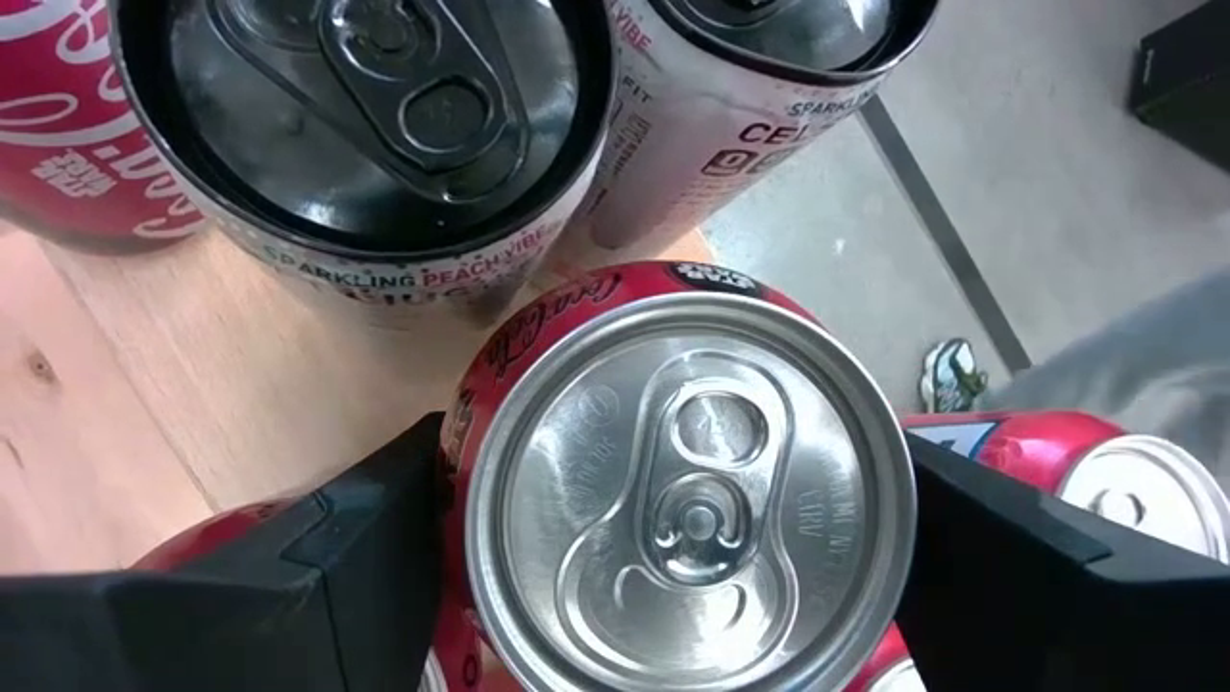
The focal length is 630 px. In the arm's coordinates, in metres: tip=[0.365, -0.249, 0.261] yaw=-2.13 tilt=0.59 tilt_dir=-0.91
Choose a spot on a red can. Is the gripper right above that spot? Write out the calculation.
Red can: at (694, 479)
Where the gripper would land: (670, 447)
Gap right in the image ≈ -0.008 m (measured in the arm's xy plane; from this camera angle, the point appears right of the landing spot)
Gap up in the image ≈ -0.004 m
Image right, in the arm's axes = (cos(yaw), sin(yaw)) = (cos(-2.13), sin(-2.13)) = (-0.531, -0.848)
Image up, in the arm's axes = (-sin(yaw), cos(yaw)) = (0.848, -0.531)
Move = gap right × image right + gap up × image up = -0.008 × (-0.531, -0.848) + (-0.004) × (0.848, -0.531) = (0.001, 0.009) m
Target = tip + move = (0.365, -0.249) + (0.001, 0.009) = (0.366, -0.240) m
Distance to move = √(0.001² + 0.009²) = 0.009 m
Lined up (within 0.02 m)? 0.009 < 0.02, so yes
